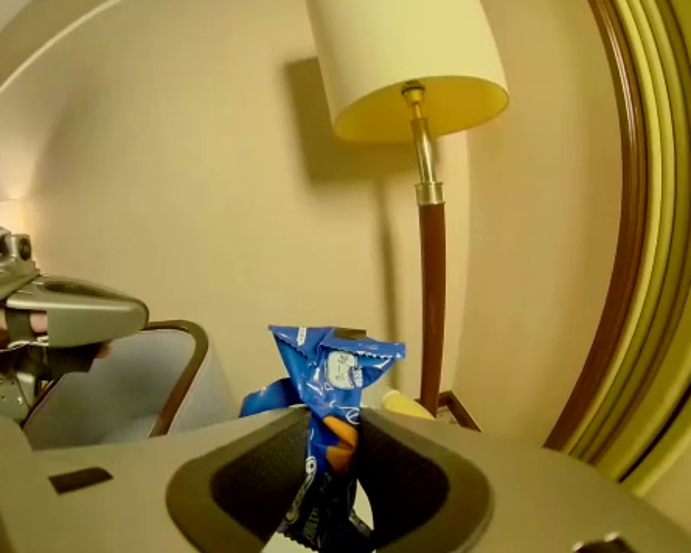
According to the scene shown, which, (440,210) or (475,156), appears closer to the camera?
(440,210)

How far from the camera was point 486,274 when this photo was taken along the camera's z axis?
2.591 ft

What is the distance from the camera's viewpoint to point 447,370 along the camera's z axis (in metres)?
1.054

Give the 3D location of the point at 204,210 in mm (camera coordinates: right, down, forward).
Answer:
(-477, -229, 706)

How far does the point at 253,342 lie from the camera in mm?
864

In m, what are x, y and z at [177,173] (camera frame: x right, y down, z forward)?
(-0.564, -0.359, 0.656)

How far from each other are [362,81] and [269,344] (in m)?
0.875

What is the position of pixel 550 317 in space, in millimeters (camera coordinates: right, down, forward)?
(566, 106, 524)

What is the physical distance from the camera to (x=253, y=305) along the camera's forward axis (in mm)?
822

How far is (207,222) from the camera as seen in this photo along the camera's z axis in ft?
2.358

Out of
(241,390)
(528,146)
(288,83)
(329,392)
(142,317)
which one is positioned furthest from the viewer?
(241,390)

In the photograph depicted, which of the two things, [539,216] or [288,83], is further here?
[288,83]

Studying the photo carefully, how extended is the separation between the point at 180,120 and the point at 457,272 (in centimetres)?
116.7

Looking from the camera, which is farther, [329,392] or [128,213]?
[128,213]

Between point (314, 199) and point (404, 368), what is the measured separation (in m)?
0.814

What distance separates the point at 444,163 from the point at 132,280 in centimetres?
126.7

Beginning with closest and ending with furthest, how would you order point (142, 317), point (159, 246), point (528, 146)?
point (142, 317)
point (528, 146)
point (159, 246)

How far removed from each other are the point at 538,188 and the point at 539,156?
0.087 m

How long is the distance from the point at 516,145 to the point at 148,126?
1183mm

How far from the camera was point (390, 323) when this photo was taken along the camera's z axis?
3.043 ft

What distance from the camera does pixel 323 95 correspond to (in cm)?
66.3

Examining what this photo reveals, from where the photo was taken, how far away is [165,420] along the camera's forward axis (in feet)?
1.242

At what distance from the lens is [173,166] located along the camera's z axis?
0.646 metres
